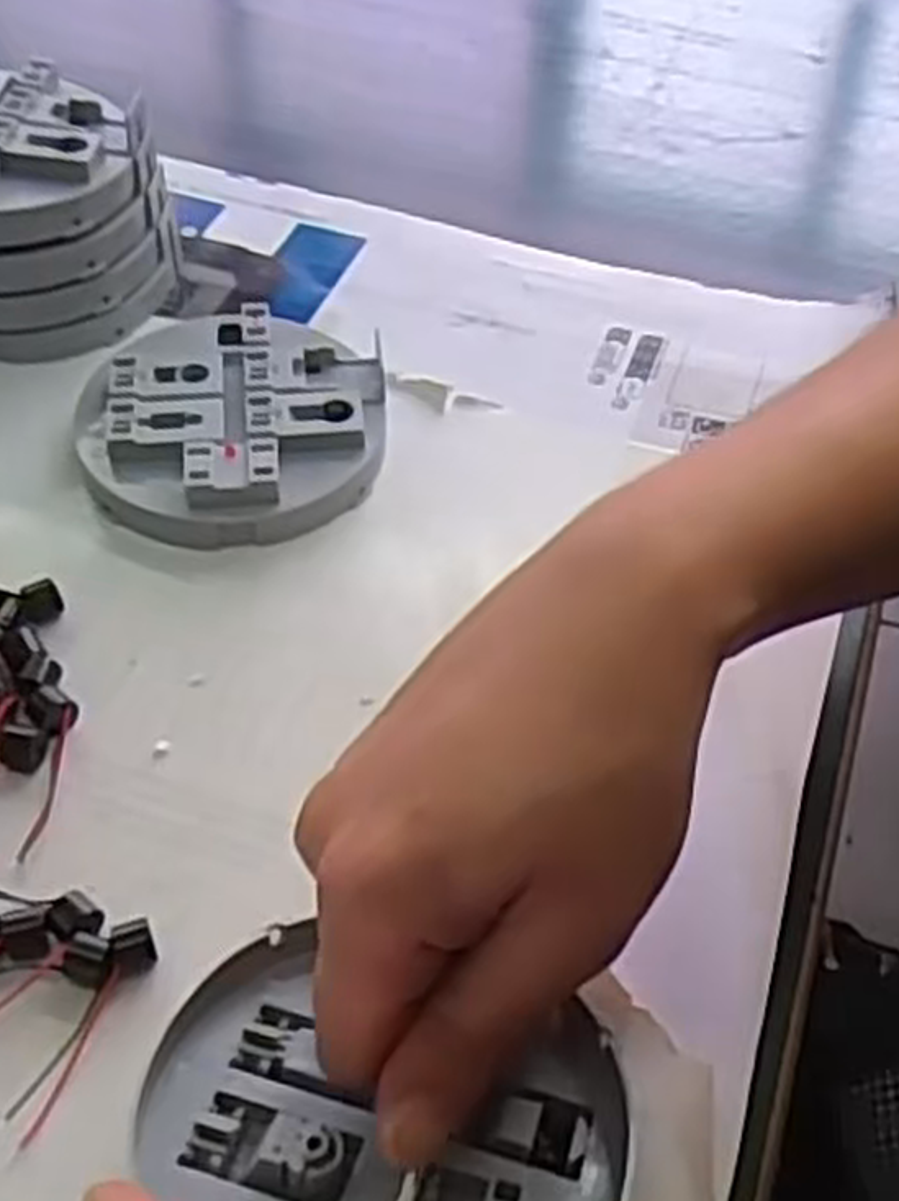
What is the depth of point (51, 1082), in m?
0.304
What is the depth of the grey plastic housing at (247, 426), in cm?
44.6
